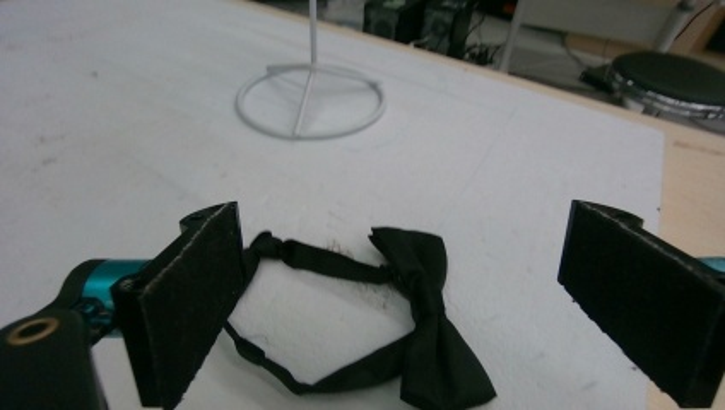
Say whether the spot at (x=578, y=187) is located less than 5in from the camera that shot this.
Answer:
no
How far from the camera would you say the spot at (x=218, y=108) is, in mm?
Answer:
approx. 328mm
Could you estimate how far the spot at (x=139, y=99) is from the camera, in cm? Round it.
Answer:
approx. 33cm
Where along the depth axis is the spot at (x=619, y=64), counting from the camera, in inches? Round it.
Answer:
approx. 39in
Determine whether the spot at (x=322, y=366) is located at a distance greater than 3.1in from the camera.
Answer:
yes
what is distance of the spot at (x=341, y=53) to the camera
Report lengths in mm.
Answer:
approx. 429mm
